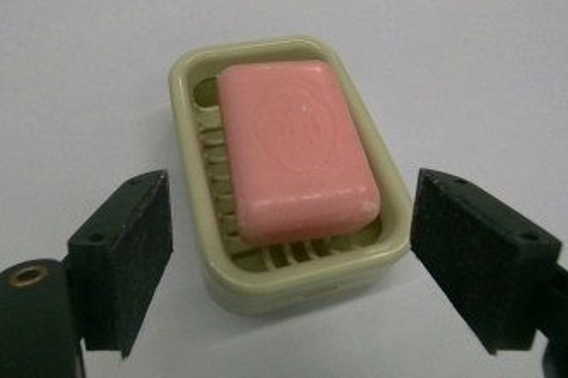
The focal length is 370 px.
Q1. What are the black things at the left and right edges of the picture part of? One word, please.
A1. gripper

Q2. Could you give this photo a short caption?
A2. Gripper reaching for a soap dish

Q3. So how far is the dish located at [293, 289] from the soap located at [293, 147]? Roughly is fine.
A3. approx. 5 cm

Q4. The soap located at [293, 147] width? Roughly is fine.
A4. approx. 5 cm

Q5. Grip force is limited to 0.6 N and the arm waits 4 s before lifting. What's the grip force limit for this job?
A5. 0.6 N

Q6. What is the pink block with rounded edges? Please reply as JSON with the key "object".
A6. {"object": "bar of soap"}

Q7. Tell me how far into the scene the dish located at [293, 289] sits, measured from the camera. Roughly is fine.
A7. approx. 13 cm

